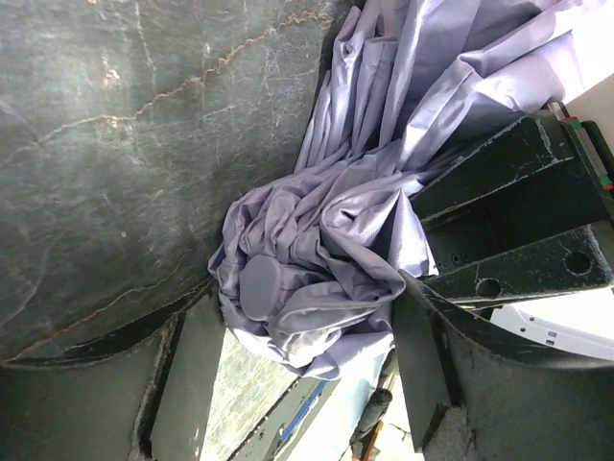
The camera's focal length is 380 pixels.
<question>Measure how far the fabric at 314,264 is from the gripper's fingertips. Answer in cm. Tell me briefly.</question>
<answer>The gap from the gripper tips to the fabric at 314,264 is around 1.9 centimetres.</answer>
